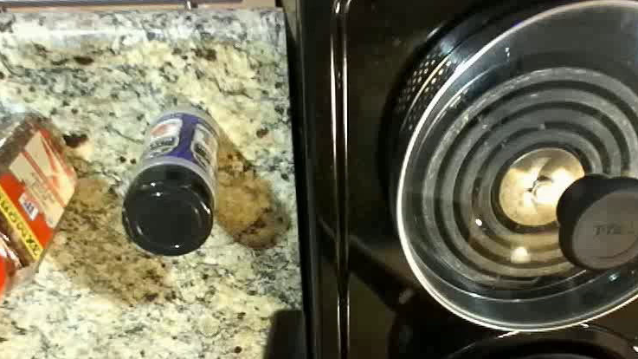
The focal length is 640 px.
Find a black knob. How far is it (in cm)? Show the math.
Location: (609, 216)
Edge pixels: (608, 177), (608, 268)
Span in pixels = 268 − 177 = 91 px
Actual span ≈ 4.8 cm
Depth = focal length × actual span / span in pixels = 640 × 4.8 / 91 = 33.8 cm
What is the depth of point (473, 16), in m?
0.338
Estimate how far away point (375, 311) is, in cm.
44.0
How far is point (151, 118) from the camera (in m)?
0.403
